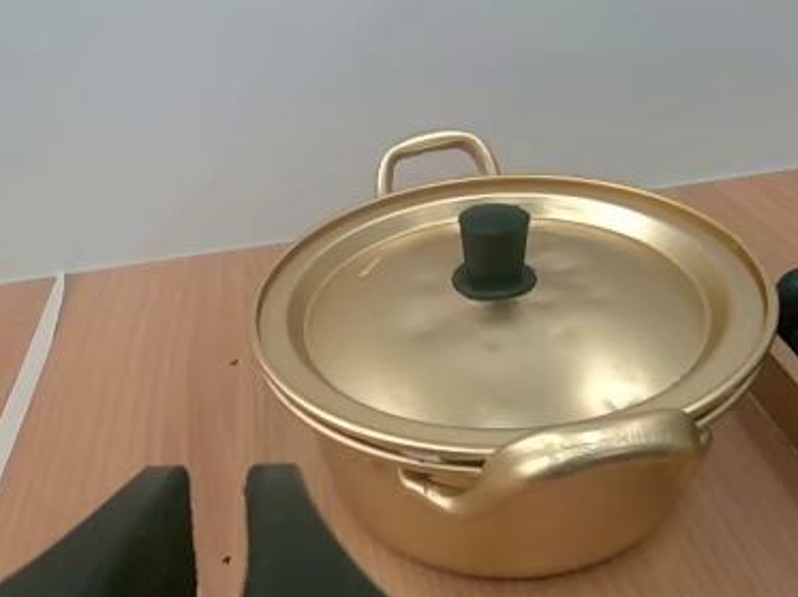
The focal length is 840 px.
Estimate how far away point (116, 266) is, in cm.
50.5
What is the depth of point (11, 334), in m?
0.453
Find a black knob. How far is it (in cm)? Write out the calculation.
Location: (495, 251)
Edge pixels: (494, 204), (494, 300)
Size in the image = 300 - 204 = 96 px
Actual size ≈ 3.2 cm
Distance = focal length * actual size / size in the image = 840 * 3.2 / 96 = 28.0 cm
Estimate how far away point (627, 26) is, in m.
0.443
